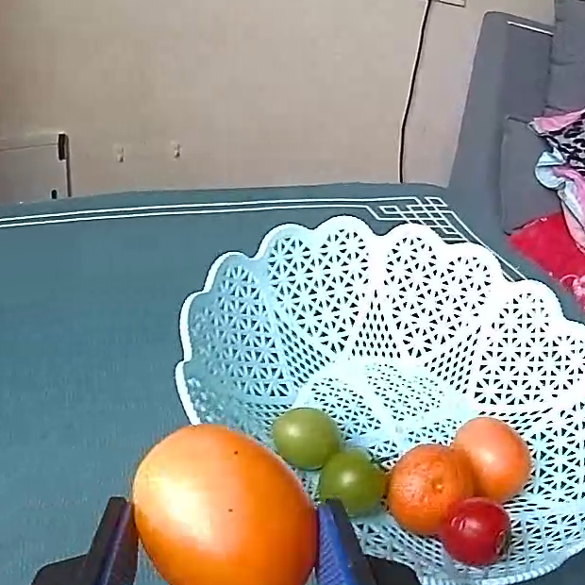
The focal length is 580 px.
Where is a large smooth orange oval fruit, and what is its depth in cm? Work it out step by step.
Location: (225, 520)
Endpoints: (165, 580), (282, 463)
Span in pixels = sqrt((282 - 165)^2 + (580 - 463)^2) = 165 px
Actual span ≈ 3.4 cm
Depth = focal length * actual span / span in pixels = 580 * 3.4 / 165 = 12.0 cm
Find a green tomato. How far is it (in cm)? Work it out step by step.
Location: (303, 435)
Endpoints: (282, 413), (327, 459)
Span in pixels = sqrt((327 - 282)^2 + (459 - 413)^2) = 64 px
Actual span ≈ 2.9 cm
Depth = focal length * actual span / span in pixels = 580 * 2.9 / 64 = 26.3 cm
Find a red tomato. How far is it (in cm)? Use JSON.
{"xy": [476, 528], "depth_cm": 20.5}
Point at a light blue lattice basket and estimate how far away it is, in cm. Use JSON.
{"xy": [403, 333], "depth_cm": 32.6}
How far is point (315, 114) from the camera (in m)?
1.42
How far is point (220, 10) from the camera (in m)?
1.18
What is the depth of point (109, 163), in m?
1.36
